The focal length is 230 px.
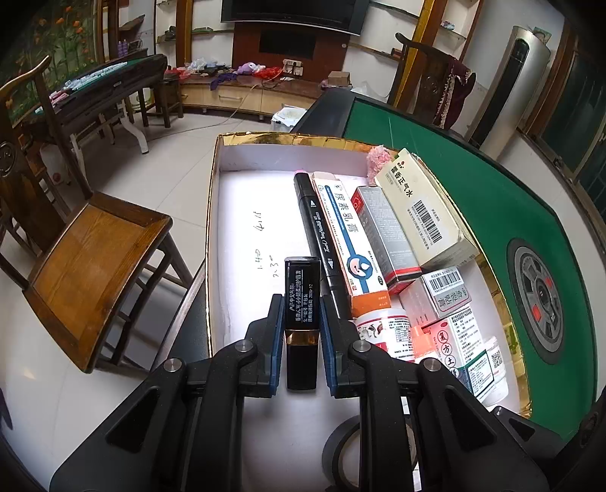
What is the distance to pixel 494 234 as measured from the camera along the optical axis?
0.268 metres

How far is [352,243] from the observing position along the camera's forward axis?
0.545 ft

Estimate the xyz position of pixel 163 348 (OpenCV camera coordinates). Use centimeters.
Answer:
(-9.1, 6.8, 12.6)

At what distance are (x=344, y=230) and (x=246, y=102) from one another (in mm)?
2005

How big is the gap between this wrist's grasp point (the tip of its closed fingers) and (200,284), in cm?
7.5

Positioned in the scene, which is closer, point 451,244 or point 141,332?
point 451,244

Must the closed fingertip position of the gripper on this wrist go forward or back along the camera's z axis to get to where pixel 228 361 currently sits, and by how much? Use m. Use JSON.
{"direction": "back", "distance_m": 0.062}

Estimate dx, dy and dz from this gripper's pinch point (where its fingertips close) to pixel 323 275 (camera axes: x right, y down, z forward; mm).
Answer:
(16, -16, 25)

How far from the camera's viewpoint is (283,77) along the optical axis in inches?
69.44

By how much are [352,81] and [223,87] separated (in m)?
1.147

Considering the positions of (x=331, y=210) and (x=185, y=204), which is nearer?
(x=331, y=210)

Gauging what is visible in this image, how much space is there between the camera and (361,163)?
23.5 centimetres

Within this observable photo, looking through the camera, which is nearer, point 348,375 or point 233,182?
point 348,375

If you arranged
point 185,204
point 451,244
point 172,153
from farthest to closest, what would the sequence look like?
point 172,153
point 185,204
point 451,244

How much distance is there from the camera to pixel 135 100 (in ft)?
5.038

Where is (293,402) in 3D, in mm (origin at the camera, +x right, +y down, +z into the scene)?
(-4, 93, 118)

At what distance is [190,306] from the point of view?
144 millimetres

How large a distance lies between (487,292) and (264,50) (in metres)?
2.428

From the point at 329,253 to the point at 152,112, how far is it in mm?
2569

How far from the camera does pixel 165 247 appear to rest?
560 mm

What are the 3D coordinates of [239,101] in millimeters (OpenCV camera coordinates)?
(-518, -1257, 1689)

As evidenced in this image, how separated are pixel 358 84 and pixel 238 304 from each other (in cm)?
223.2

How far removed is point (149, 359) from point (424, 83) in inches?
65.90

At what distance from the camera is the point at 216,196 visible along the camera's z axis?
17.7 cm

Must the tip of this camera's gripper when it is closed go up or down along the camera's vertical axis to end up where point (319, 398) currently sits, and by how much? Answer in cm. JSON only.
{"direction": "down", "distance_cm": 5.8}

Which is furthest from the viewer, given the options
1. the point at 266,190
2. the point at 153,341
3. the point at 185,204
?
the point at 185,204

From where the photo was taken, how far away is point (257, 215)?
0.187 metres
